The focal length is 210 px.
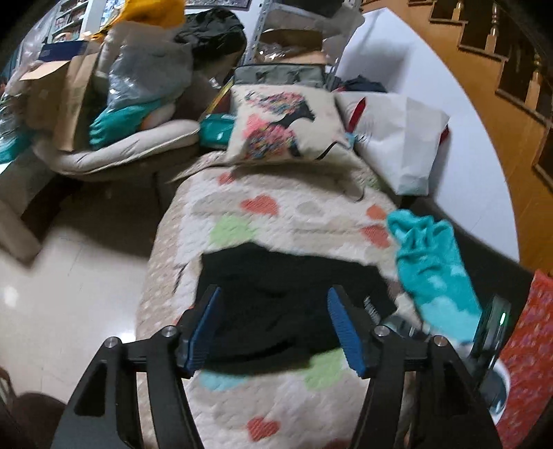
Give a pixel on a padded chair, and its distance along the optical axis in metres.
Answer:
(121, 152), 0.442 metres

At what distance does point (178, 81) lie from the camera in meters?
0.573

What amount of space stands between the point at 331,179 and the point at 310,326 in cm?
48.4

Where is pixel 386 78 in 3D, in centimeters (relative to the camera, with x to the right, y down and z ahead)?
(54.3, -75.4, 72.9)

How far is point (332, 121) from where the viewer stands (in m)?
0.571

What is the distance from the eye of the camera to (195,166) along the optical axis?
559 millimetres

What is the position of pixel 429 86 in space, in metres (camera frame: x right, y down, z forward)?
(0.628, -0.598, 0.535)

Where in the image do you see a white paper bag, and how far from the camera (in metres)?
[397,138], 0.558 metres

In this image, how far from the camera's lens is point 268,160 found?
0.539 metres

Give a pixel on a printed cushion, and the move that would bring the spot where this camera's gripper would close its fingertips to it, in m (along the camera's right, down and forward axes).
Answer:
[279, 127], offset (0.011, -0.312, 0.383)

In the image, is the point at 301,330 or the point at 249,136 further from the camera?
the point at 249,136

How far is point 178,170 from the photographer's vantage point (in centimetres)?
55.3

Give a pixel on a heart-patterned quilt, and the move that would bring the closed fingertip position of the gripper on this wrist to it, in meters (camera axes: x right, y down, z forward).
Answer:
(283,213), offset (0.020, -0.081, 0.386)

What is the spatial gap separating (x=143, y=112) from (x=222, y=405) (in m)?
0.746

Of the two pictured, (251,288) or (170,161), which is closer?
(251,288)

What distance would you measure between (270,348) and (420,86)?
103.3 cm

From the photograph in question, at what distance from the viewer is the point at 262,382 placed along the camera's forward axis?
0.251m

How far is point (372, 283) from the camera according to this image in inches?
14.94

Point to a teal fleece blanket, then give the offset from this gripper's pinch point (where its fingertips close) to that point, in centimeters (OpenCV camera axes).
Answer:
[431,266], offset (37.0, 4.5, 27.0)

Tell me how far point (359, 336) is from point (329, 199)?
553 mm

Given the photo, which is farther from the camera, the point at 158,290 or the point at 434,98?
the point at 434,98

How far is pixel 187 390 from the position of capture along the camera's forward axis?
21.7cm
